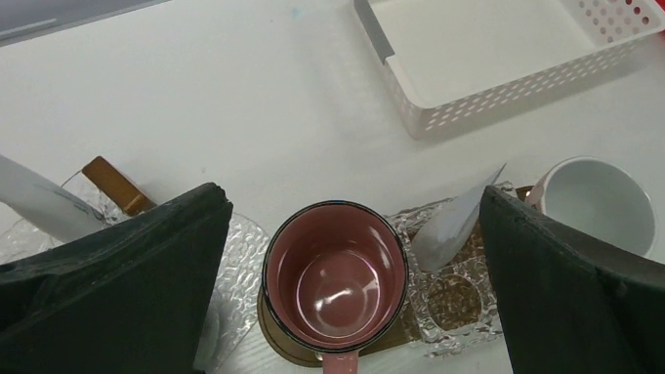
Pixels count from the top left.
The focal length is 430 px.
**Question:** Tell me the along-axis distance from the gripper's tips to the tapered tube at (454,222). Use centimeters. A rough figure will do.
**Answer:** 4

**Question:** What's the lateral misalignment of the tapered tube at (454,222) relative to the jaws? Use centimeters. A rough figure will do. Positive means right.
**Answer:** 5

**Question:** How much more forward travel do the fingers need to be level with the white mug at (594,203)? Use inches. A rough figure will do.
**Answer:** 4

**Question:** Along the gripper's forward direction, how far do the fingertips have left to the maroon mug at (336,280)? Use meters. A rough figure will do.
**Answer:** 0.05

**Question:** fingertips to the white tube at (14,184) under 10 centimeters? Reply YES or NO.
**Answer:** NO

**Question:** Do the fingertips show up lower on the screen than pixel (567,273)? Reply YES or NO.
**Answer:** NO

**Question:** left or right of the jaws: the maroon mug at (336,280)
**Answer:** left

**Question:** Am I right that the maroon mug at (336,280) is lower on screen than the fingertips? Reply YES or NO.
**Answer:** YES

